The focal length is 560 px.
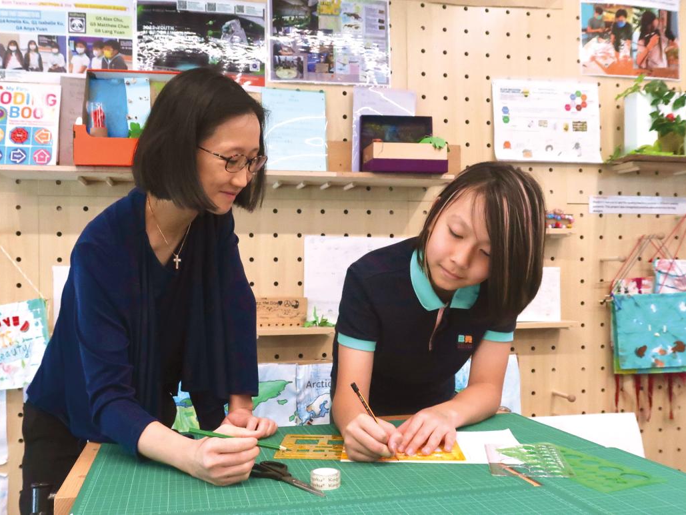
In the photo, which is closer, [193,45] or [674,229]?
[193,45]

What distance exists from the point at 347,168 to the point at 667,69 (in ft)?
4.71

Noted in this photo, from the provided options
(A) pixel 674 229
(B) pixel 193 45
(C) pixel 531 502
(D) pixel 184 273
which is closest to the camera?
(C) pixel 531 502

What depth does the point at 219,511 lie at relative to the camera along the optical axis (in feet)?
2.30

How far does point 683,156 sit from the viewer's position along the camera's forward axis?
6.97 ft

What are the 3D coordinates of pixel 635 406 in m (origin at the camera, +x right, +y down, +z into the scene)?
(1.19, 0.61, 2.33)

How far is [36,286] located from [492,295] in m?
1.55

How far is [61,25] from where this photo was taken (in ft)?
6.18

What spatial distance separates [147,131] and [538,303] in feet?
5.63

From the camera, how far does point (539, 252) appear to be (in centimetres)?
103

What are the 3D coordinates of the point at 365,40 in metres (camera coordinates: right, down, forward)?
(0.08, -0.80, 2.09)

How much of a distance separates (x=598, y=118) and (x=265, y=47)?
52.6 inches

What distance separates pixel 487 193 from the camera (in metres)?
1.01

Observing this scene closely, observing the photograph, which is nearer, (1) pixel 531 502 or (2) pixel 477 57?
(1) pixel 531 502

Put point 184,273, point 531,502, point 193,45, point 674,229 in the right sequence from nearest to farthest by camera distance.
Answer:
point 531,502
point 184,273
point 193,45
point 674,229

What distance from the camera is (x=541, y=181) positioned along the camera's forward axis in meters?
2.23

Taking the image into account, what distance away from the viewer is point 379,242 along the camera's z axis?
6.90 ft

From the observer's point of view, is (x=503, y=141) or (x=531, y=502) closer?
(x=531, y=502)

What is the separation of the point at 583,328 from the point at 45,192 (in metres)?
2.08

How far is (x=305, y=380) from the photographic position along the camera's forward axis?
1.97 metres

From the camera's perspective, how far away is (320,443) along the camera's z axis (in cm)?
101

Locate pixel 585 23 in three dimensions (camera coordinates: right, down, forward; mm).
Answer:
(972, -939, 2291)

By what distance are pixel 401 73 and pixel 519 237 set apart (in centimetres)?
131
